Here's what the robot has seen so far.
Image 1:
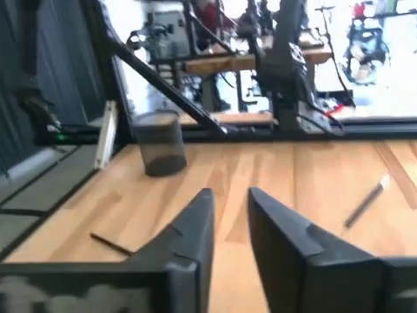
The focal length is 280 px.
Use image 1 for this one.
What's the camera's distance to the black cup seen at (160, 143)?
~0.50 meters
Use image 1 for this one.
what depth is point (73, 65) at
~3.05 meters
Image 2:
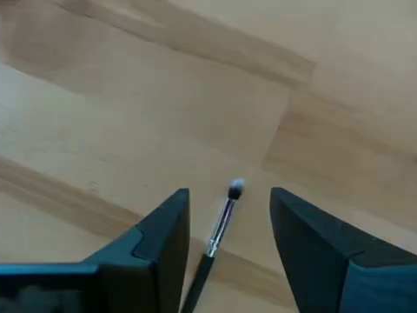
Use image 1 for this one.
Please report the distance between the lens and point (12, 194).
~2.21 meters
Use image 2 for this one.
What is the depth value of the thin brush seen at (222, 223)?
~0.15 meters
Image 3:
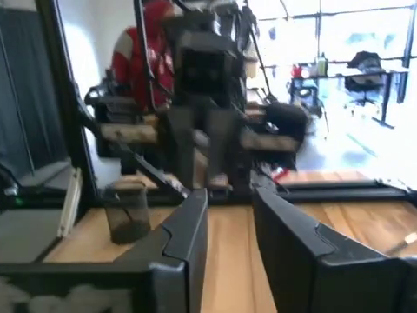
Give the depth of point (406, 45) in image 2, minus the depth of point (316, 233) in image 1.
0.06 meters
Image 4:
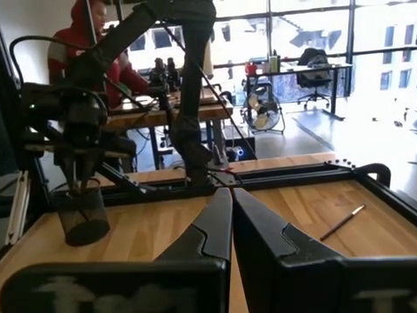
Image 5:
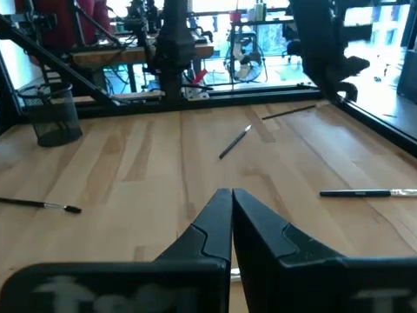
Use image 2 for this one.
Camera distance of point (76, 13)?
~0.14 meters
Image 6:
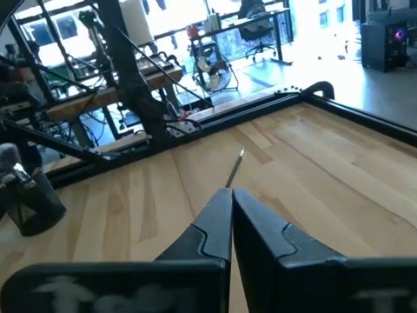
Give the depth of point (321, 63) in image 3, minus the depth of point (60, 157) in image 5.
3.49 meters
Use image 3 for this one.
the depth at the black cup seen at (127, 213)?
~0.53 meters
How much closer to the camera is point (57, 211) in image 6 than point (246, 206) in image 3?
0.13 meters
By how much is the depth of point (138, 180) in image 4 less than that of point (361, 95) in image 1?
2.38 meters
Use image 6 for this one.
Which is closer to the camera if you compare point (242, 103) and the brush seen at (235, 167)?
The brush seen at (235, 167)
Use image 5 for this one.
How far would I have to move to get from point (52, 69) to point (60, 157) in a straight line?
~0.23 meters
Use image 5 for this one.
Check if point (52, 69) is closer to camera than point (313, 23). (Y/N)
N
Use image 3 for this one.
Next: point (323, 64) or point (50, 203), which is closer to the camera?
Point (50, 203)
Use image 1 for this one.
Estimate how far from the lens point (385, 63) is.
~3.35 meters
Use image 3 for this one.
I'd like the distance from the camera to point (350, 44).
~4.09 meters
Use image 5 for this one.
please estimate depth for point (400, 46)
~3.92 meters
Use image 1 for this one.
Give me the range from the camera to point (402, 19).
~3.45 meters
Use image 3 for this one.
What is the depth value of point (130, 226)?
~0.54 meters
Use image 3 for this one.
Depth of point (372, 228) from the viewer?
~0.53 meters
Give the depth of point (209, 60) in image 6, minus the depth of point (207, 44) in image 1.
2.42 meters
